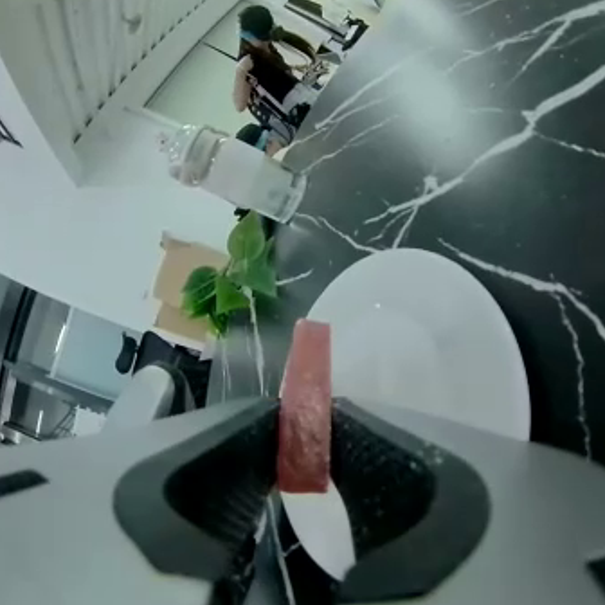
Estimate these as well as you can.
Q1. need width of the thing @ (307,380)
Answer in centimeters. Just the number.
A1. 1.9

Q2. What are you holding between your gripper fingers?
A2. A reddish-pink oblong piece

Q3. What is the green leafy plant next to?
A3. The green leafy plant is next to the clear bottle.

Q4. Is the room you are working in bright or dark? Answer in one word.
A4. Bright

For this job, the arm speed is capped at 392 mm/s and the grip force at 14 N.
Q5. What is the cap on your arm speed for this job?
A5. 392 mm/s

